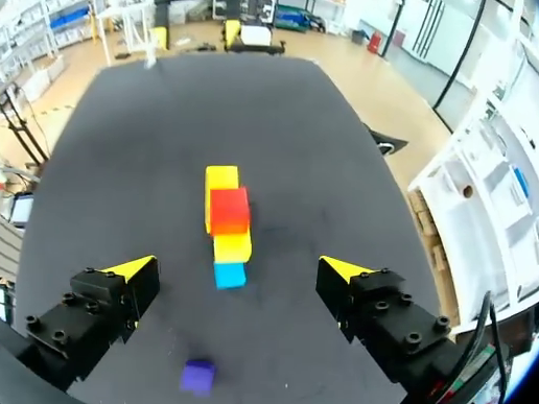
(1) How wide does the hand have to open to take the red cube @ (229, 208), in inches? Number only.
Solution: 1.1
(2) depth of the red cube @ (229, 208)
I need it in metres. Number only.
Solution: 0.161
